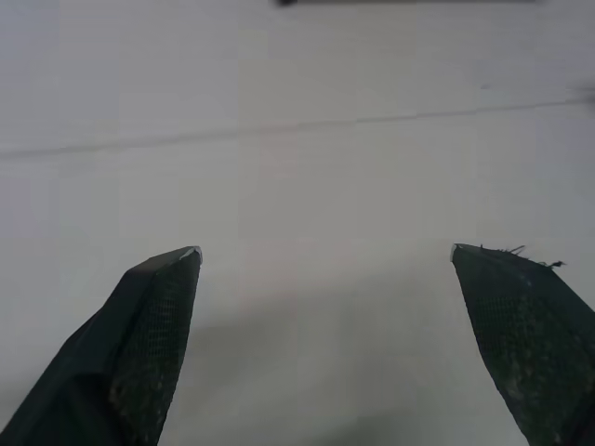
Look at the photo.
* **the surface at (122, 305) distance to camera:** 6.7 centimetres.
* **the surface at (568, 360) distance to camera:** 6.1 centimetres.
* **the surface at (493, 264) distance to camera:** 8.1 centimetres.
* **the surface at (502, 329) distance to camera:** 7.8 centimetres.
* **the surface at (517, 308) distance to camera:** 7.3 centimetres.
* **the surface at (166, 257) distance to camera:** 8.8 centimetres.
